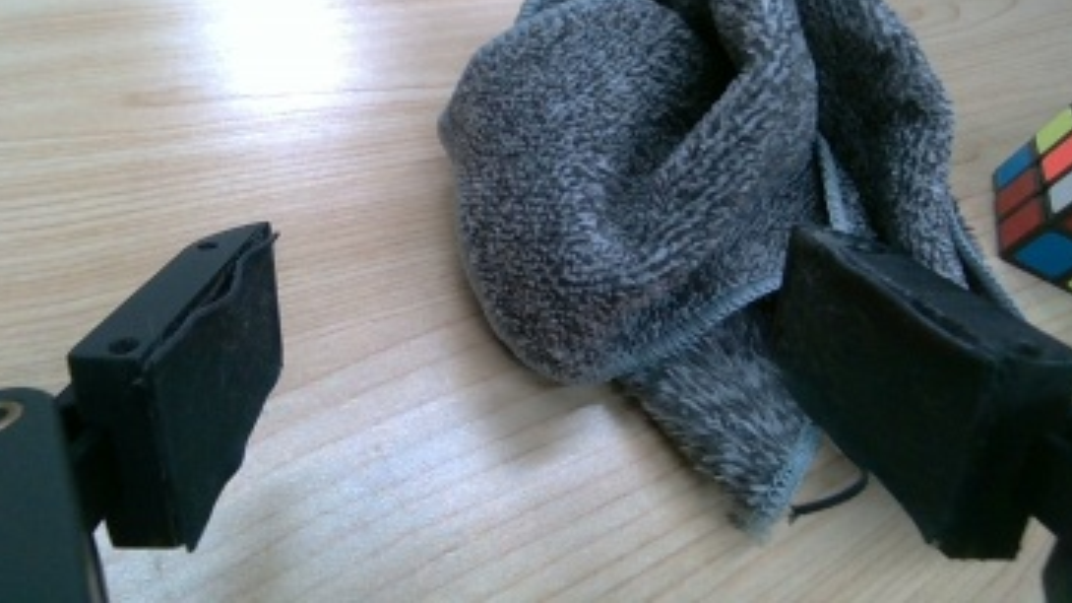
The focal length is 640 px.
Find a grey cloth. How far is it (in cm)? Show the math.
Location: (695, 45)
Edge pixels: (525, 364), (896, 16)
Size in the image = √((896 - 525)² + (364 - 16)²) = 509 px
Real size ≈ 12.0 cm
Depth = focal length · real size / size in the image = 640 · 12.0 / 509 = 15.1 cm
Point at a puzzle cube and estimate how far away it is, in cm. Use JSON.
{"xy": [1043, 172], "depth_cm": 22.6}
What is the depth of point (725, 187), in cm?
12.0
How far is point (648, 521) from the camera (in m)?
0.14
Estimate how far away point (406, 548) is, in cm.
12.7
